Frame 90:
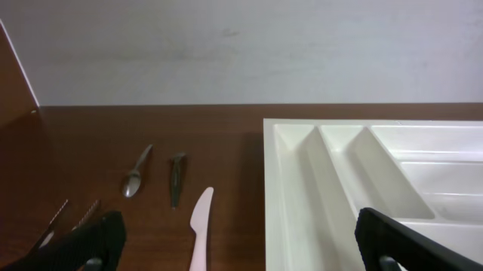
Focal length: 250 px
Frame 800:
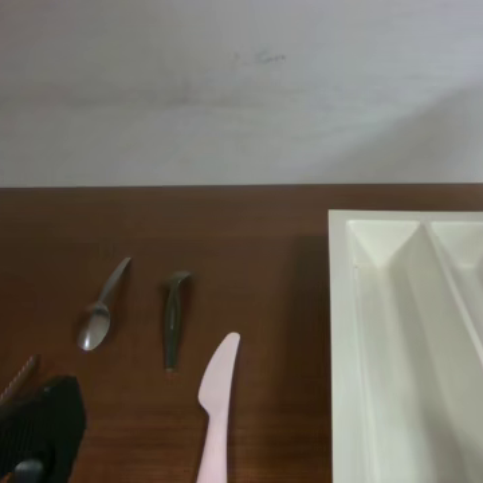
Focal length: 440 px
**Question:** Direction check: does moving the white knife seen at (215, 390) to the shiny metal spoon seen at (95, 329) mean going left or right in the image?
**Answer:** left

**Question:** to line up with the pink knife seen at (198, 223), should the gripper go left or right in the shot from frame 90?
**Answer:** left

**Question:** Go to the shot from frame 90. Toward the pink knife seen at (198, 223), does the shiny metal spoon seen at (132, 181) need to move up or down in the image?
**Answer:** down

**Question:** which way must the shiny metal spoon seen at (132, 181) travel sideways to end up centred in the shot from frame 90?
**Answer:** right

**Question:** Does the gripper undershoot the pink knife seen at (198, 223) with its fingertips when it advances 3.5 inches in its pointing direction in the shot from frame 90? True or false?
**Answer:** true

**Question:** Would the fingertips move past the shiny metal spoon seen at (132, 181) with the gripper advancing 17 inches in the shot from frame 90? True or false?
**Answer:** true

